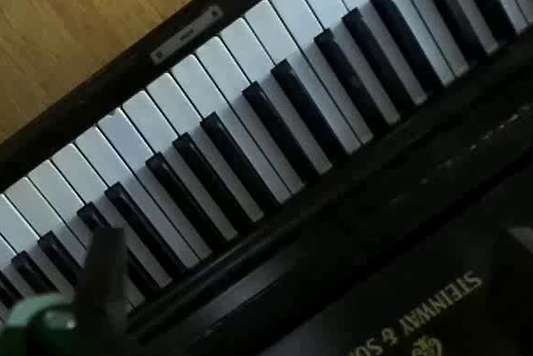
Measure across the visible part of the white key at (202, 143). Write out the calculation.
Real size ~ 14.2 cm
Opposite edges: (156, 79), (256, 219)
Apparent size = sqrt((256 - 156)**2 + (219 - 79)**2) = 172 px
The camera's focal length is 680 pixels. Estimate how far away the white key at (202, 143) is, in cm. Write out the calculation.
Depth = focal length * real size / apparent size = 680 * 14.2 / 172 = 56.1 cm
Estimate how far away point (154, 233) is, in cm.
56.1
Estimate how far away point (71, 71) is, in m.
1.25
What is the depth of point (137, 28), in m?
1.24
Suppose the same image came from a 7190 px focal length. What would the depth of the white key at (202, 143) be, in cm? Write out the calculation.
Depth = focal length * real size / apparent size = 7190 * 14.2 / 172 = 593.6 cm
